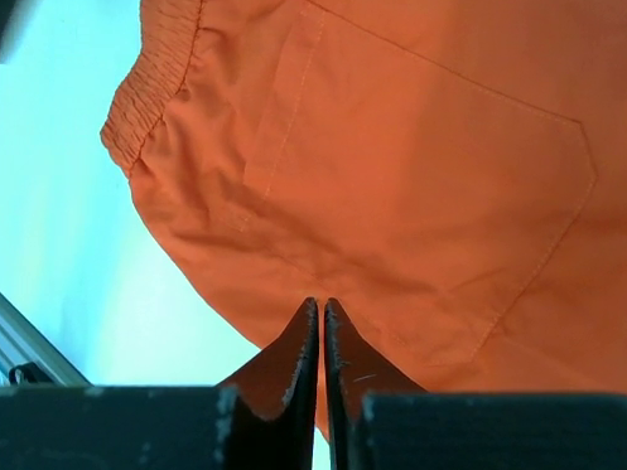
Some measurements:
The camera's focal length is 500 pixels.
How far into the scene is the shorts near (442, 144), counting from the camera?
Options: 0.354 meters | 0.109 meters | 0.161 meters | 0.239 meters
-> 0.239 meters
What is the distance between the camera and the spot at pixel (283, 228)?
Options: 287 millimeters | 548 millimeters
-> 287 millimeters
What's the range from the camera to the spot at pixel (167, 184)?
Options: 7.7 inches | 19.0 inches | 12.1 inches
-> 12.1 inches
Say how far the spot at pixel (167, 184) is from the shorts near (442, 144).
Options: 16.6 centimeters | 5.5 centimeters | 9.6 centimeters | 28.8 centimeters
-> 16.6 centimeters
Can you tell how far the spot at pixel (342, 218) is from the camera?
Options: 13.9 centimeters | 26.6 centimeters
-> 26.6 centimeters
